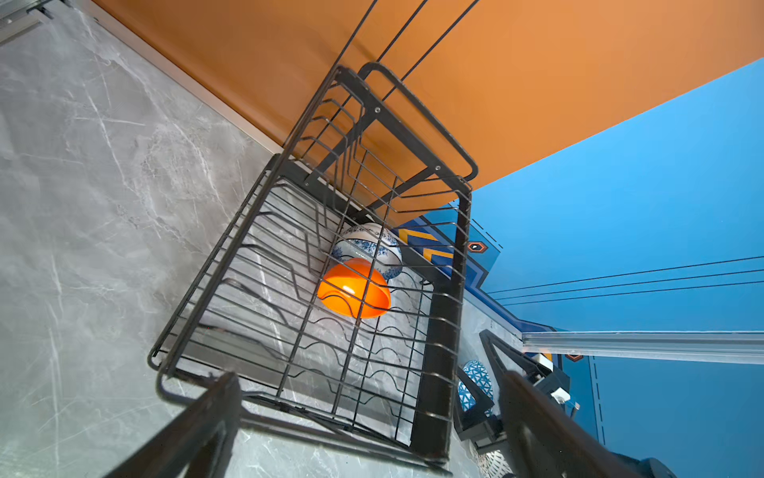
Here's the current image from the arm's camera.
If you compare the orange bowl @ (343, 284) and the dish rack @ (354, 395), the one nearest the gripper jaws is the orange bowl.
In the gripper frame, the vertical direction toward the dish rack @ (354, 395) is down.
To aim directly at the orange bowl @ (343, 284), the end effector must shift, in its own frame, down.
